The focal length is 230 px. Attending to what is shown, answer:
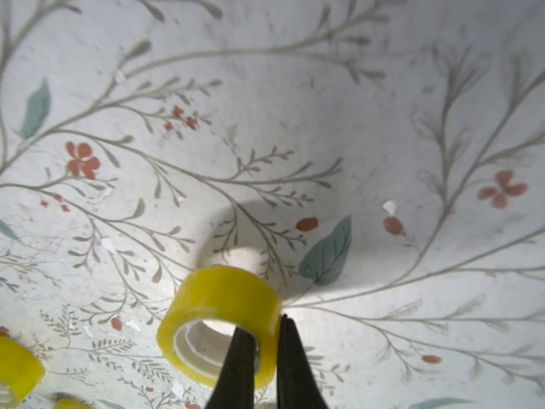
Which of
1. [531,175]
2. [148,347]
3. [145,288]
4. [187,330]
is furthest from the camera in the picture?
[148,347]

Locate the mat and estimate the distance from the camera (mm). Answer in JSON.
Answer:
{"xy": [340, 123], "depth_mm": 74}

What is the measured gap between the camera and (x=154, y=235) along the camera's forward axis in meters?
0.10

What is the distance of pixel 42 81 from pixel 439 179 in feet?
0.47

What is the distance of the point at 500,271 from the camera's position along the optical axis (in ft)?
0.28

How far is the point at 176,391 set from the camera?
15.9cm

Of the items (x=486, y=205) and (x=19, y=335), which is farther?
(x=19, y=335)

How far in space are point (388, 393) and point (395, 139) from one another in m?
0.13

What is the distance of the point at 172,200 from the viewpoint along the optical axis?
0.312 feet

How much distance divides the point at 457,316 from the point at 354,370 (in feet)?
0.19

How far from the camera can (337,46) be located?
0.214 ft

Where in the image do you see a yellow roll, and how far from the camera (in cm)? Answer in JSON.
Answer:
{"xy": [221, 304], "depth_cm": 8.2}

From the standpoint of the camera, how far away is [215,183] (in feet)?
0.29

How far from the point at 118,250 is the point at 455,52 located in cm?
14.7

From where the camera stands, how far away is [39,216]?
0.11m

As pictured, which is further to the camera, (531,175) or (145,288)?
(145,288)

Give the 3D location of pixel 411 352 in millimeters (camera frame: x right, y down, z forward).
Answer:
(66, 66, 111)

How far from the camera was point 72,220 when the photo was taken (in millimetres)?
108

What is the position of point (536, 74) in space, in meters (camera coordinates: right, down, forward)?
(0.071, -0.032, 0.062)
